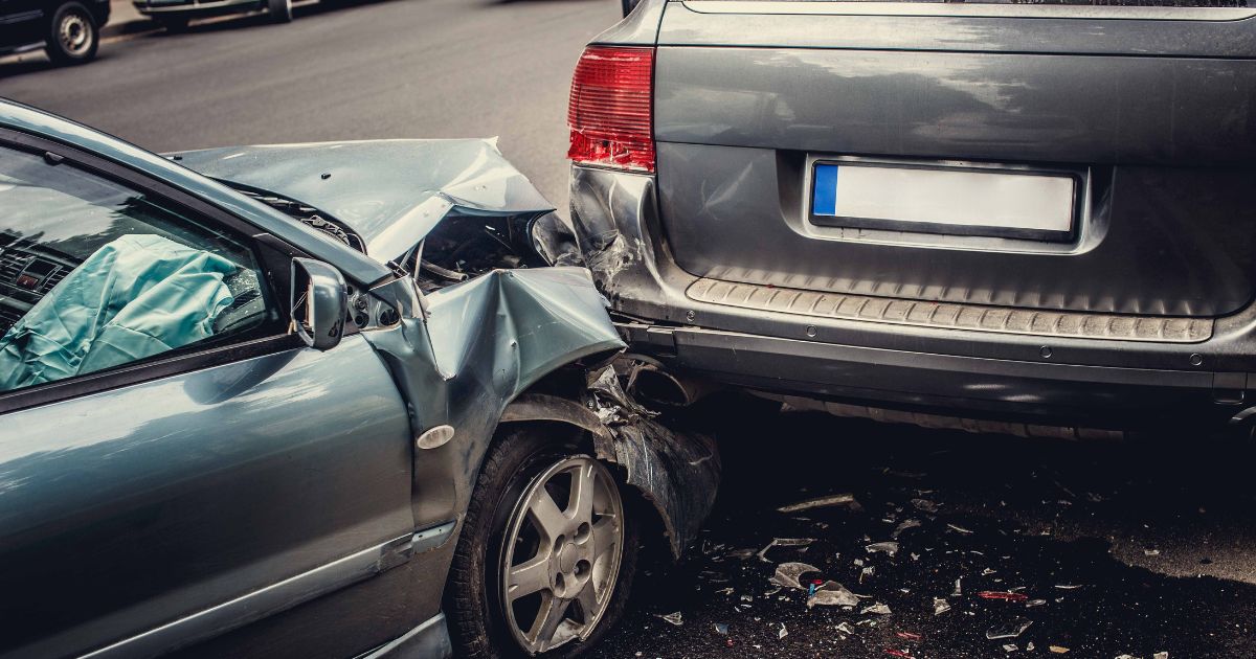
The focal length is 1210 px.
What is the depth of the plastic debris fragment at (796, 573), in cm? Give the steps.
Endpoints: (779, 564), (819, 573)
True size ≈ 11.6 cm
Size in pixels = √((819 − 779)² + (573 − 564)²) = 41 px
Depth = focal length × true size ÷ size in pixels = 1210 × 11.6 ÷ 41 = 342.3 cm
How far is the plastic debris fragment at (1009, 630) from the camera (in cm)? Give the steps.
Endpoints: (985, 637), (1033, 623)
True size ≈ 12.6 cm
Size in pixels = √((1033 − 985)² + (637 − 623)²) = 50 px
Depth = focal length × true size ÷ size in pixels = 1210 × 12.6 ÷ 50 = 304.9 cm
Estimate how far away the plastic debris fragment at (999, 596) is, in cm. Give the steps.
Endpoints: (977, 593), (1028, 598)
True size ≈ 13.6 cm
Size in pixels = √((1028 − 977)² + (598 − 593)²) = 51 px
Depth = focal length × true size ÷ size in pixels = 1210 × 13.6 ÷ 51 = 322.7 cm
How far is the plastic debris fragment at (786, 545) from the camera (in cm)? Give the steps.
Endpoints: (756, 557), (815, 539)
True size ≈ 17.9 cm
Size in pixels = √((815 − 756)² + (557 − 539)²) = 62 px
Depth = focal length × true size ÷ size in pixels = 1210 × 17.9 ÷ 62 = 349.3 cm
